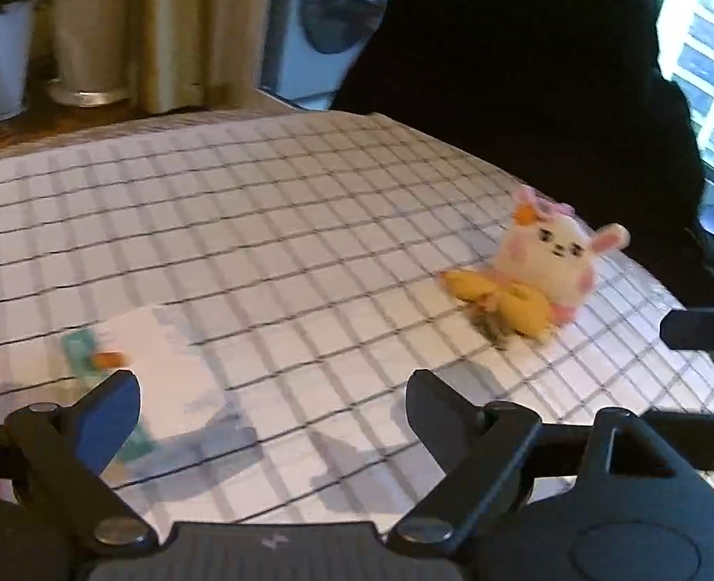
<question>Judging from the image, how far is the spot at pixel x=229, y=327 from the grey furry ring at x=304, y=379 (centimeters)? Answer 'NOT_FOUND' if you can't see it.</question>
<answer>NOT_FOUND</answer>
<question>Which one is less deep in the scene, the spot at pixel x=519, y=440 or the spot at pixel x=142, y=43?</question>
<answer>The spot at pixel x=519, y=440.</answer>
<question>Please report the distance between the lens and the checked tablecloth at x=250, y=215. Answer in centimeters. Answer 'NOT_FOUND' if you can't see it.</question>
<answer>51cm.</answer>
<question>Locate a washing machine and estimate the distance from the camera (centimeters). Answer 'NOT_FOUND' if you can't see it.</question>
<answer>x=335, y=7, 179cm</answer>
